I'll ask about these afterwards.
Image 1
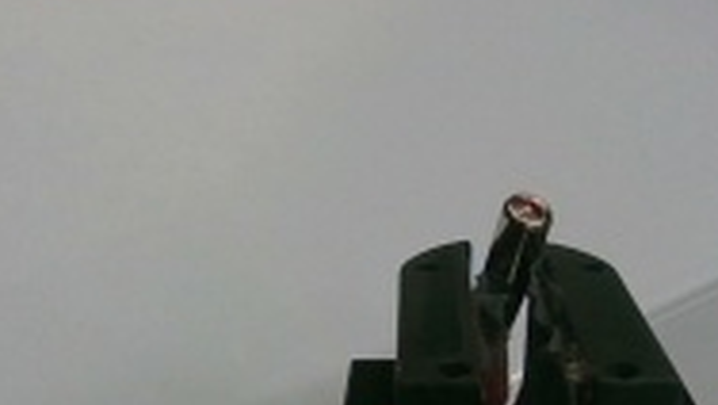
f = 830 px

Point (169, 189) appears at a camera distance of 19.4cm.
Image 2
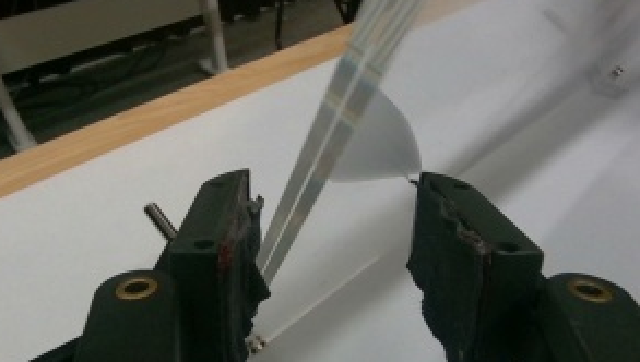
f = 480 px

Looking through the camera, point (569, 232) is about 22.5cm away.
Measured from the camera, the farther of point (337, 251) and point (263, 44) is point (263, 44).
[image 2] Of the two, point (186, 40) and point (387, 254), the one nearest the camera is point (387, 254).
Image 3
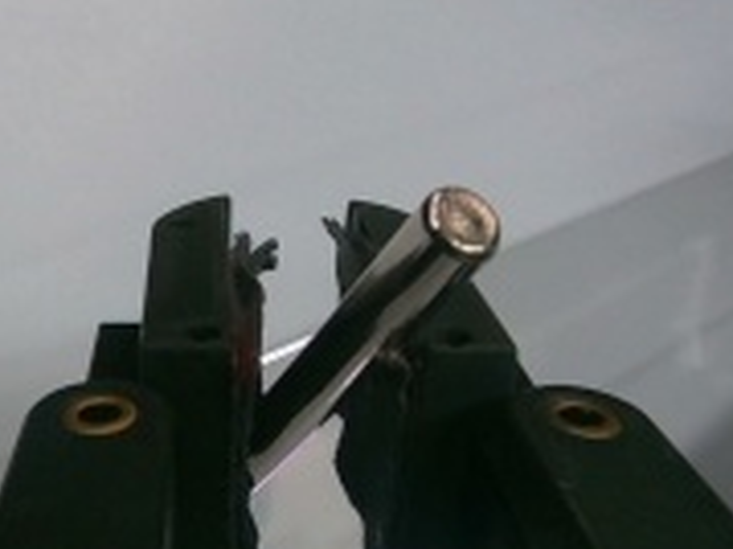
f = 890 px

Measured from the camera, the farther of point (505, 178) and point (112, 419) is point (505, 178).
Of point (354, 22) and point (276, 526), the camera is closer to point (276, 526).
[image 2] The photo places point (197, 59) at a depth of 207.6cm.
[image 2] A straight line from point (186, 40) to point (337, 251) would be 227.8cm long.
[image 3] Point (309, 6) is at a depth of 28.8cm.
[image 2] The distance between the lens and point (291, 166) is 27.7cm.
